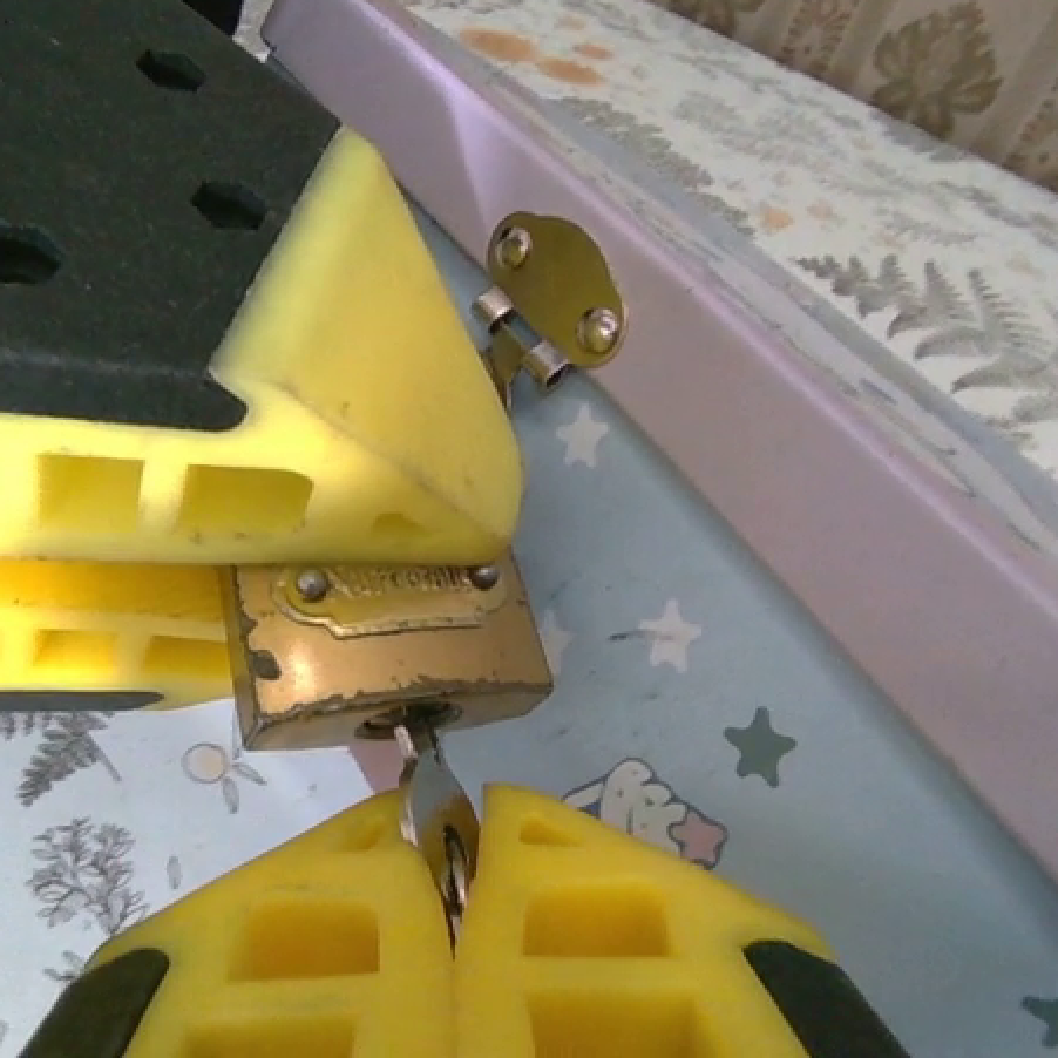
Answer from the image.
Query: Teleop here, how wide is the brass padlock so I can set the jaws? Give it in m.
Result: 0.015 m
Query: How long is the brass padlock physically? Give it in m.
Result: 0.031 m
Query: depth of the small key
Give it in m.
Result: 0.086 m
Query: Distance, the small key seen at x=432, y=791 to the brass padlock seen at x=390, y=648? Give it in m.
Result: 0.014 m
